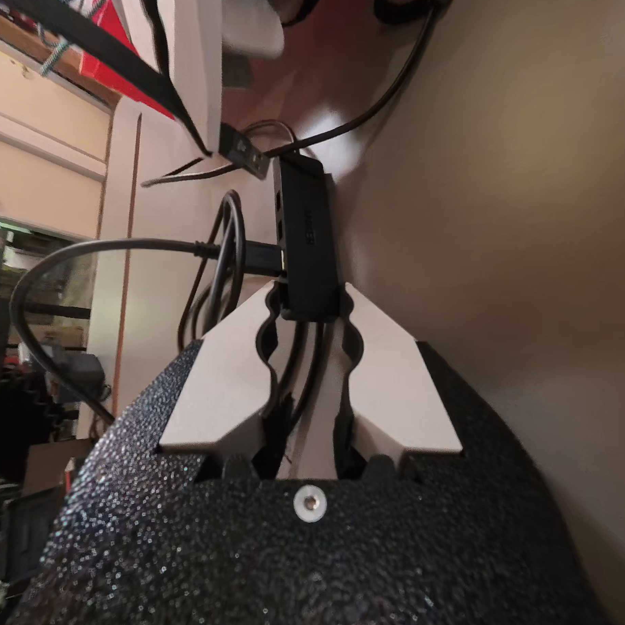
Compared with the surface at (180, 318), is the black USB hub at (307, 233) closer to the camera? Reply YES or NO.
YES.

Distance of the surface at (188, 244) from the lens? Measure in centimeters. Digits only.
13.7

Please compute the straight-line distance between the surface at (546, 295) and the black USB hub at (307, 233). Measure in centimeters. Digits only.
11.1

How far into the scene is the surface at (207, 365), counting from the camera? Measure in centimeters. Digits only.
8.3

